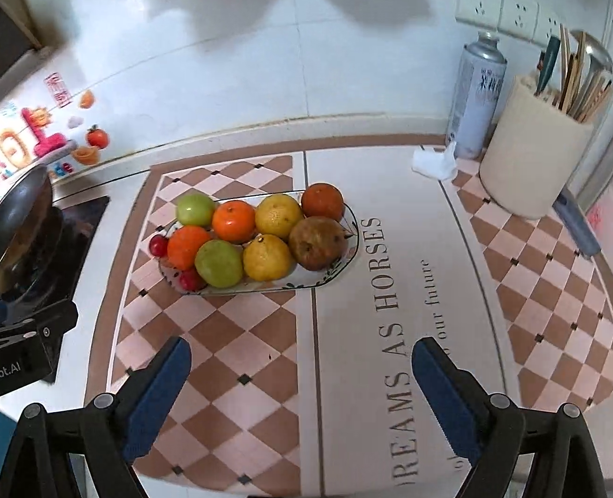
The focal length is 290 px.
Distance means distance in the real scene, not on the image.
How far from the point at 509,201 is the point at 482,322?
21.5 cm

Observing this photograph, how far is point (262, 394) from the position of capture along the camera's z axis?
0.287 meters

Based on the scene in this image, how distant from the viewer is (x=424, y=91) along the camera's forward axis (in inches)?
17.63

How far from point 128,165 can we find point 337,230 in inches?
19.32

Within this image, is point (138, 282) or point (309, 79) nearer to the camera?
point (138, 282)

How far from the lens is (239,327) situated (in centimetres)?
33.4

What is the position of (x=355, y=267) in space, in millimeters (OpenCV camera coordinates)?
(63, 24, 366)

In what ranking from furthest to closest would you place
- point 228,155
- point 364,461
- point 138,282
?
1. point 228,155
2. point 138,282
3. point 364,461

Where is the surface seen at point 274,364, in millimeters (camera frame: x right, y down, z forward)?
(-35, 129, 306)

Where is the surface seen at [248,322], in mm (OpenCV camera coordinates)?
(-70, 88, 338)

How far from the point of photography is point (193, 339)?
329 millimetres

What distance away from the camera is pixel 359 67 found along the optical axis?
0.414 meters

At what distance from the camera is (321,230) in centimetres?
31.8

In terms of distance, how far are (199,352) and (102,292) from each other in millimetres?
215

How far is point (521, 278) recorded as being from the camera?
0.330m

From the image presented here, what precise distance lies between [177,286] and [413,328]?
296 mm

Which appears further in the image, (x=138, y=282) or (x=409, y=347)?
(x=138, y=282)

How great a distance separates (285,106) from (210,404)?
480 millimetres

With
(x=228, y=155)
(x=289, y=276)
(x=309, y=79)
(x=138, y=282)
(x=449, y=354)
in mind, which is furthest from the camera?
(x=228, y=155)

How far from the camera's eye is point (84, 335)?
338mm

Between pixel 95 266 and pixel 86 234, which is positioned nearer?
pixel 95 266

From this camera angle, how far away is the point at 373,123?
1.642 feet

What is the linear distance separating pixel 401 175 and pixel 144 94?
0.479m
